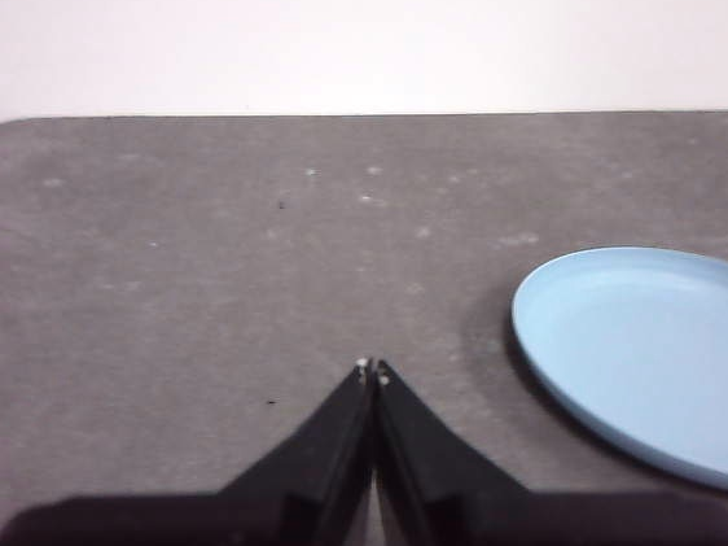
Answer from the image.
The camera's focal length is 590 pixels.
The camera is separated from the plate seen at (654,358) by 13 inches.
The extra depth of the surface at (521,62) over the surface at (253,403) is 18 inches.
The surface at (298,293) has a depth from the camera of 16 inches.
